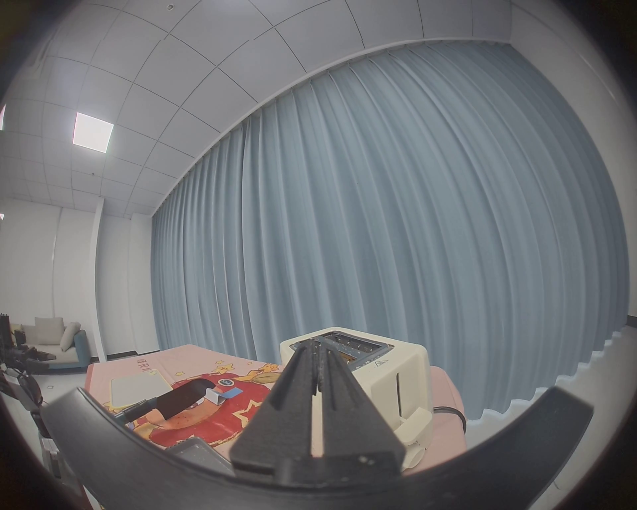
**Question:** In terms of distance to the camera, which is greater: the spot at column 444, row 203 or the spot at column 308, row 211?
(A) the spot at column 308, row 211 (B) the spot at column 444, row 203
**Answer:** (A)

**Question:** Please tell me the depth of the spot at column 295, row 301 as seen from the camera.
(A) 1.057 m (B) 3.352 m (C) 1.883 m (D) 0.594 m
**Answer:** (A)

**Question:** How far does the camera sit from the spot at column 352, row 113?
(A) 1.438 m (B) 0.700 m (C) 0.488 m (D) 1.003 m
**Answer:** (D)

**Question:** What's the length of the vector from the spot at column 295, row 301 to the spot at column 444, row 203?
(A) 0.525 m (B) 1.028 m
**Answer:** (B)

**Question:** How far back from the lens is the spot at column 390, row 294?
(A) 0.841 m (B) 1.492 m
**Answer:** (A)

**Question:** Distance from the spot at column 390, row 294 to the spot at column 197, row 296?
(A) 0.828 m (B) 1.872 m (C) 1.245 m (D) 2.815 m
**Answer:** (B)

